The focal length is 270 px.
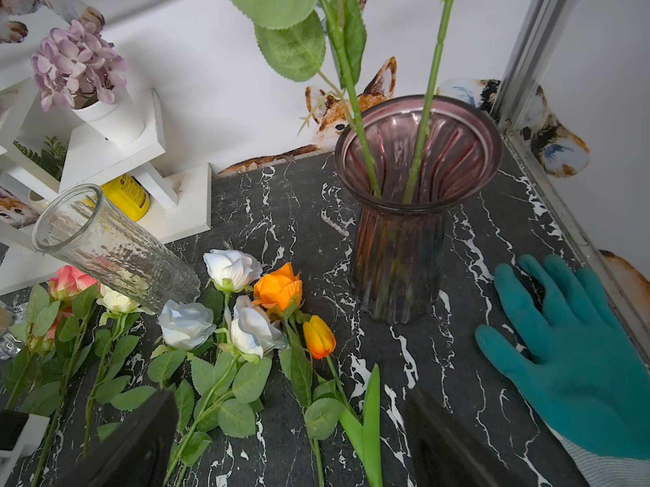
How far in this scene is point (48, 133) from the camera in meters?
0.431

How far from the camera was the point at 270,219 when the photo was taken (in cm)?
45.1

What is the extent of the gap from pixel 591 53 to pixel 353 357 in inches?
17.15

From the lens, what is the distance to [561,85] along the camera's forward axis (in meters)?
0.412

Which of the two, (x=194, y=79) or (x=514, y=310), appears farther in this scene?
(x=194, y=79)

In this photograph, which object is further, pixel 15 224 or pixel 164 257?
pixel 15 224

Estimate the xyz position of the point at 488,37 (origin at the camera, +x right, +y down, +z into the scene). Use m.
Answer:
(0.230, -0.276, 0.429)

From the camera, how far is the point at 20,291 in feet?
1.503

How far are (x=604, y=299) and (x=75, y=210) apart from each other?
0.557 metres

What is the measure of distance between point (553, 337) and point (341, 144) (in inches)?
10.96

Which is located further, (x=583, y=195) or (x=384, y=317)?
(x=583, y=195)

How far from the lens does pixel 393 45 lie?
42.3 cm

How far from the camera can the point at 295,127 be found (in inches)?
19.71

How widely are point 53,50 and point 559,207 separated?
658 millimetres

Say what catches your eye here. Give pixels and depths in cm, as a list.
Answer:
- purple vase (398,260): 23.8 cm

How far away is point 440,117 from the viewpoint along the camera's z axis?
204 millimetres

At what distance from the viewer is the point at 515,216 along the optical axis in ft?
1.276

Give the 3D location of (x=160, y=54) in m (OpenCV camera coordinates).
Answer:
(-0.244, -0.260, 0.376)
